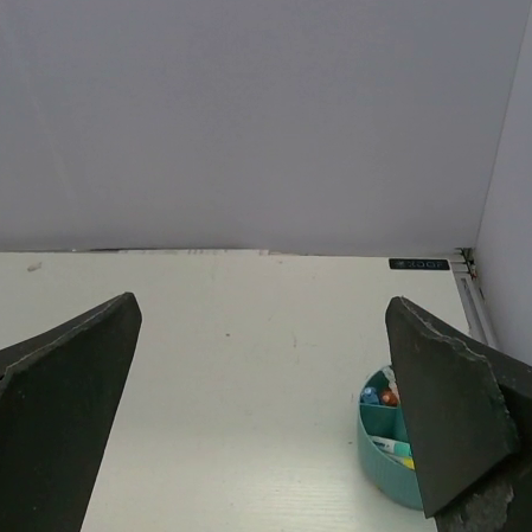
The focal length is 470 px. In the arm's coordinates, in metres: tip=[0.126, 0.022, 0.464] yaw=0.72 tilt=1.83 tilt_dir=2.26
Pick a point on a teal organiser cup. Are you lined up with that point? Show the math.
Teal organiser cup: pixel (395, 479)
Where the gripper would land if it went straight down: below the picture
Gap right in the picture ≈ 0.097 m
Gap up in the picture ≈ 0.147 m
Picture right, in the arm's axes = (cos(yaw), sin(yaw)) = (cos(0.72), sin(0.72)) = (0.752, 0.659)
Picture up, in the arm's axes = (-sin(yaw), cos(yaw)) = (-0.659, 0.752)
Move = gap right × picture right + gap up × picture up = 0.097 × (0.752, 0.659) + 0.147 × (-0.659, 0.752) = (-0.024, 0.174) m
New position = tip + move = (0.126, 0.022) + (-0.024, 0.174) = (0.102, 0.196) m
Distance to move = √((-0.024)² + 0.174²) = 0.176 m
Lined up (within 0.02 m)? 0.176 ≥ 0.02, so no
